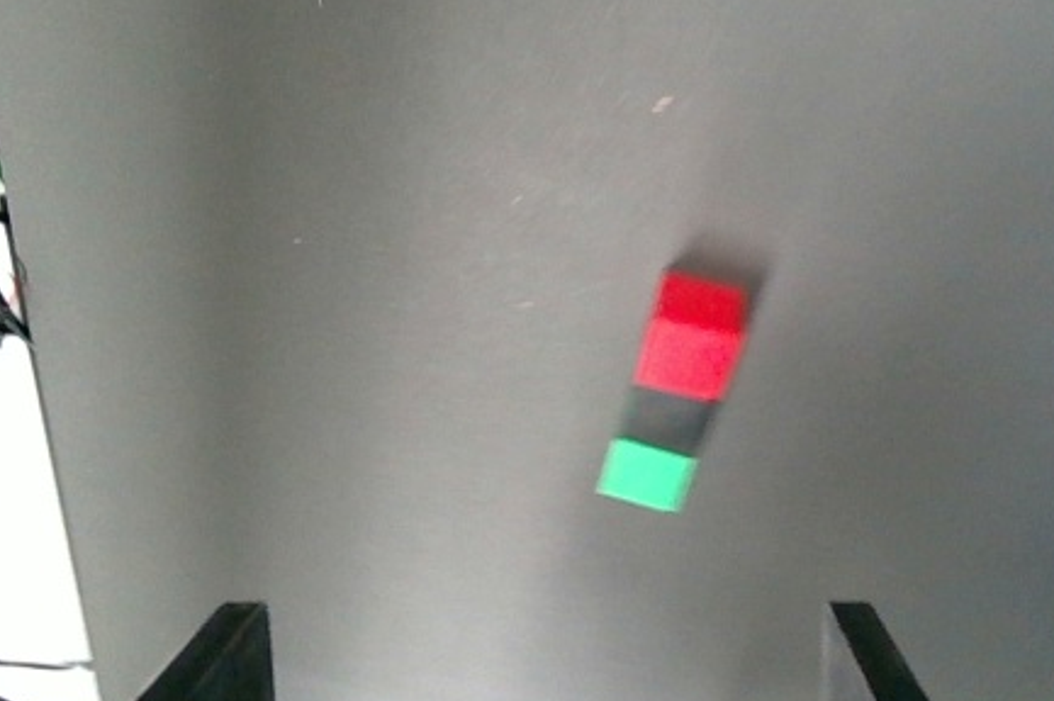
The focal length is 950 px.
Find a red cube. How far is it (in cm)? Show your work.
Position in the image: (694, 337)
Endpoints: (679, 396), (709, 281)
Size in pixels = sqrt((709 - 679)^2 + (396 - 281)^2) = 119 px
Actual size ≈ 5.1 cm
Depth = focal length * actual size / size in pixels = 950 * 5.1 / 119 = 40.7 cm
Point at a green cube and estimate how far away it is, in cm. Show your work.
Position in the image: (641, 473)
Endpoints: (603, 463), (688, 487)
Size in pixels = sqrt((688 - 603)^2 + (487 - 463)^2) = 88 px
Actual size ≈ 4.0 cm
Depth = focal length * actual size / size in pixels = 950 * 4.0 / 88 = 43.2 cm
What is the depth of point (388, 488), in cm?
51.4
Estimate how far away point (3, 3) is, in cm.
39.9
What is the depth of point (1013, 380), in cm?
40.3
